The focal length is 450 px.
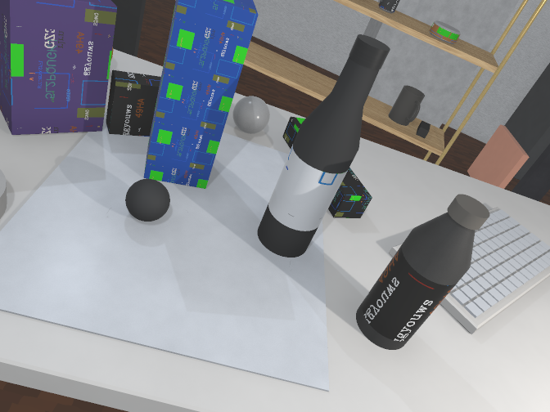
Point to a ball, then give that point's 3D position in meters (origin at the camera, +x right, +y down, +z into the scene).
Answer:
(147,199), at (-0.121, -0.006, 0.427)

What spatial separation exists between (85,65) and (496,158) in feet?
8.696

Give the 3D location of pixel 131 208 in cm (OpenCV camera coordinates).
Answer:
(-13.8, 0.3, 43.1)

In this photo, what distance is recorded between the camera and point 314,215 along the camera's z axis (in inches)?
17.72

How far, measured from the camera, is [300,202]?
17.24 inches

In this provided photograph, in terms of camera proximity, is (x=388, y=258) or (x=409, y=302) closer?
(x=409, y=302)

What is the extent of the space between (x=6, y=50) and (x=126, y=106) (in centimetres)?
13.0

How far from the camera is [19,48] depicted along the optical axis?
436 millimetres

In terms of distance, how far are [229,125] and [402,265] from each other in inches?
14.90

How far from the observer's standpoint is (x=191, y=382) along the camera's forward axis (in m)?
0.339

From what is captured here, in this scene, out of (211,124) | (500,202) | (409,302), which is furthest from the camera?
(500,202)

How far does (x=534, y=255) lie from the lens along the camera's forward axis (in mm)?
638

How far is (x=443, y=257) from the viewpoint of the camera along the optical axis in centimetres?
36.3

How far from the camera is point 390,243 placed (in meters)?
0.572

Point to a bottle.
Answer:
[321,154]

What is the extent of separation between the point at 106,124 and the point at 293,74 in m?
1.030

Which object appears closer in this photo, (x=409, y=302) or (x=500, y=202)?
(x=409, y=302)

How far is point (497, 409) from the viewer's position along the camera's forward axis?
0.416 metres

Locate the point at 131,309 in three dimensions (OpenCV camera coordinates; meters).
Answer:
(-0.118, 0.085, 0.369)
